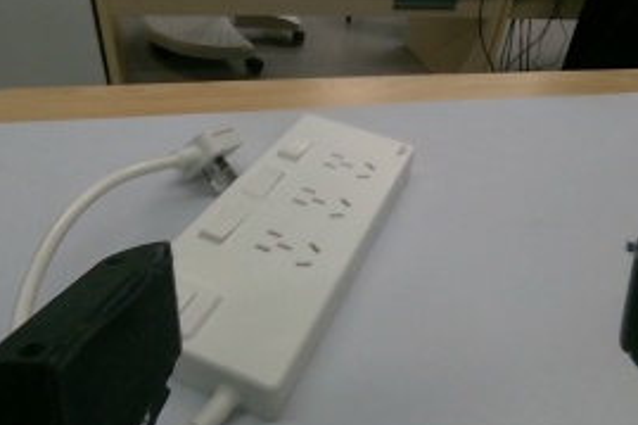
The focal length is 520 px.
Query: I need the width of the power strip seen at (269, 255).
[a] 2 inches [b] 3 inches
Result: b
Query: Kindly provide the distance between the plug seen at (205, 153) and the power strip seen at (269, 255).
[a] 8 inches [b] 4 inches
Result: b
